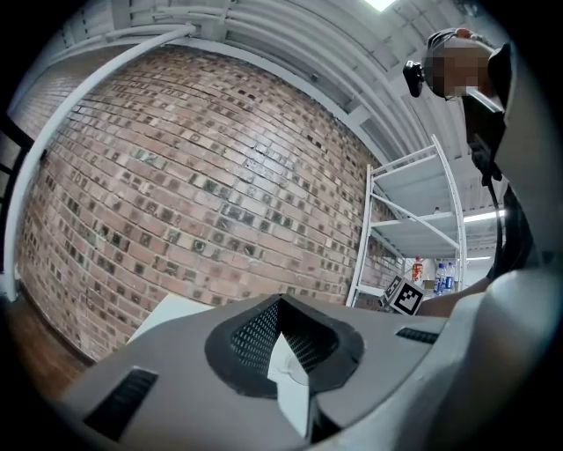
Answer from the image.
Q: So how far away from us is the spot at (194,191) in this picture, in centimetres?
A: 48.2 cm
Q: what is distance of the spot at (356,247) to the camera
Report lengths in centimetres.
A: 84.6 cm
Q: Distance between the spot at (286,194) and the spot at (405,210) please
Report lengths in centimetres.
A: 69.7 cm
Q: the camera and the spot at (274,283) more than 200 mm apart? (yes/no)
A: yes
